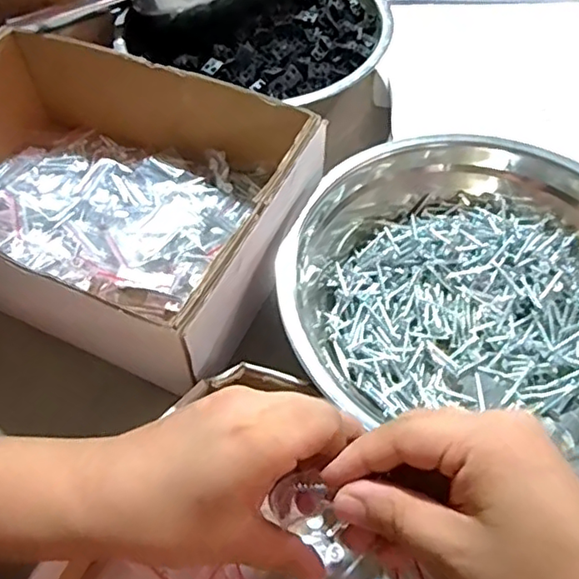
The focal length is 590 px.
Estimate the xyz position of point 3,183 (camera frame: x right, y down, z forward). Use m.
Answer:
(-0.239, -0.089, 0.476)

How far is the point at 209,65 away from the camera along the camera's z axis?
18.75 inches

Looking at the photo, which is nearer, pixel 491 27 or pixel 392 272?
pixel 392 272

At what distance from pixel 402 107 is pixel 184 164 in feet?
0.696

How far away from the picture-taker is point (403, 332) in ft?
1.342

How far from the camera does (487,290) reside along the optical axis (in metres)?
0.416

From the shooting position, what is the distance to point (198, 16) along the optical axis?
498mm

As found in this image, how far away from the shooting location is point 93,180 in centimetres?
45.6

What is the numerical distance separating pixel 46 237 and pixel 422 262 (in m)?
0.289

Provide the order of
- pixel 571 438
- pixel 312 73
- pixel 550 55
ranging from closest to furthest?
pixel 571 438 < pixel 312 73 < pixel 550 55

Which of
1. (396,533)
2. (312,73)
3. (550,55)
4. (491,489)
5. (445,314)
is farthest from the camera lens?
(550,55)

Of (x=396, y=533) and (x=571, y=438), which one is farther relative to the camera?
(x=571, y=438)

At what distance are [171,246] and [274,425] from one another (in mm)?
195

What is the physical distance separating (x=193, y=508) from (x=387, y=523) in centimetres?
7.9

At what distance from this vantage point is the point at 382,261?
1.420 ft

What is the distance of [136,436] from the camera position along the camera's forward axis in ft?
0.904

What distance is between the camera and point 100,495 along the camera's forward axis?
255 millimetres

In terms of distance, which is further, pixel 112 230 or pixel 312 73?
pixel 312 73

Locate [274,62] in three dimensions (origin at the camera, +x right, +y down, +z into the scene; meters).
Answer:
(-0.013, -0.192, 0.482)

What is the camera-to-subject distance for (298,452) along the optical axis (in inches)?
10.21

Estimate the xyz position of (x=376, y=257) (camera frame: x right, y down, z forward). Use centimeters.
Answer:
(6.4, -2.5, 43.4)

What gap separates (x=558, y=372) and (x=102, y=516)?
29.6cm

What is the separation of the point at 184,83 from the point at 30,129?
0.557 ft
